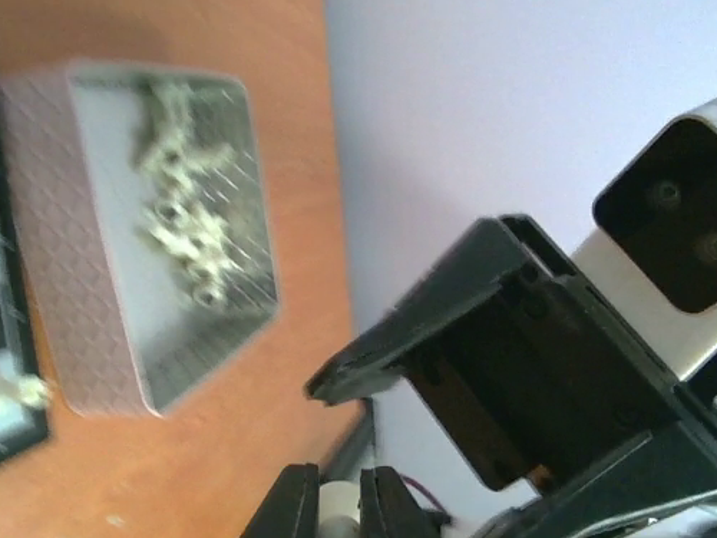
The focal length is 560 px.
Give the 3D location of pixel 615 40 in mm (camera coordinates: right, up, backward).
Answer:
(308, 272, -695)

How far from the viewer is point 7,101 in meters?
0.240

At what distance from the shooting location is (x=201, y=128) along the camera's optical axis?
1.323 ft

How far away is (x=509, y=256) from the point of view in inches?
6.45

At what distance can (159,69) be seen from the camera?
0.984 ft

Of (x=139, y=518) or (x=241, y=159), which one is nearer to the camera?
(x=139, y=518)

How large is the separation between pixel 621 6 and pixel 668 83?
108 millimetres

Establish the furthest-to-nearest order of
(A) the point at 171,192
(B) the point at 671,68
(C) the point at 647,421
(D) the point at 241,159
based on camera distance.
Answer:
1. (B) the point at 671,68
2. (D) the point at 241,159
3. (A) the point at 171,192
4. (C) the point at 647,421

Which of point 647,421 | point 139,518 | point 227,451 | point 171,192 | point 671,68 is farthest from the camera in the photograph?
point 671,68

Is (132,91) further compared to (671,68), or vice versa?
(671,68)

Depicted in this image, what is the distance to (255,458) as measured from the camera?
0.476 metres

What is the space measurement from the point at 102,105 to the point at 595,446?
0.298 meters

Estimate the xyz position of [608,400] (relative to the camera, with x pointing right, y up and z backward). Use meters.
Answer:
(0.072, -0.038, -0.162)

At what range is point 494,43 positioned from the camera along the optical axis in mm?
732

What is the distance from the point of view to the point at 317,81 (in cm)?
68.3

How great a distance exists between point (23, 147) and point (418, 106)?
1.938 feet

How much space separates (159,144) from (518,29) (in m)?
0.542

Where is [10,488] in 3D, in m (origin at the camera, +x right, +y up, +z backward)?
(-0.159, -0.100, -0.242)

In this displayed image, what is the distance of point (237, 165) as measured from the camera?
40.3 centimetres

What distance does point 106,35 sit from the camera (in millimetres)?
326

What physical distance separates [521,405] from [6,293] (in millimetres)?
211

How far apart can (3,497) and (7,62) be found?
0.658 feet

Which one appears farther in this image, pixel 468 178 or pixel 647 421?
pixel 468 178
